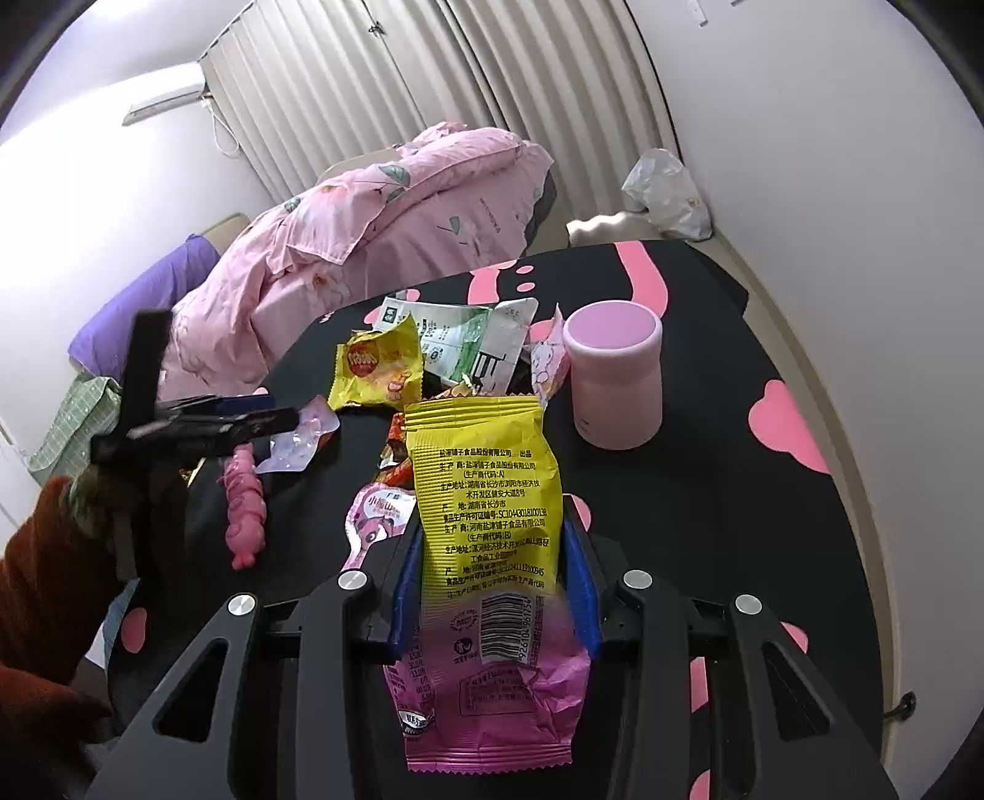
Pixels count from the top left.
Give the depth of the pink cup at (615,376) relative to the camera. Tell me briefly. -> Somewhere near 17.0 centimetres.
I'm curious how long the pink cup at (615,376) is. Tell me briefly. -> Approximately 8.0 centimetres.
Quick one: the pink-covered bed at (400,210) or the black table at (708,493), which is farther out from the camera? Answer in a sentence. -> The pink-covered bed is more distant.
